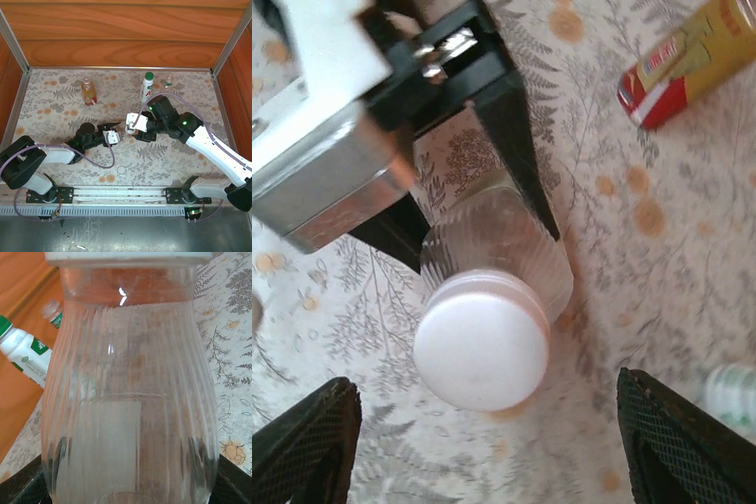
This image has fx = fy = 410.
### Align with the amber bottle at (689, 50): left or right?
1) right 2) left
1

### How far ahead of the fingertips, in the direction they point, is the white cap at (480, 340)? A rough figure will do.
21 millimeters

### Report the distance the amber bottle at (689, 50) lies ahead of the fingertips along the gripper's heading.
1) 49 millimeters 2) 90 millimeters 3) 165 millimeters 4) 303 millimeters
4

### Relative to the gripper, how far over to the left or right is the white cap at (480, 340)? A rough figure will do.
2 millimeters left

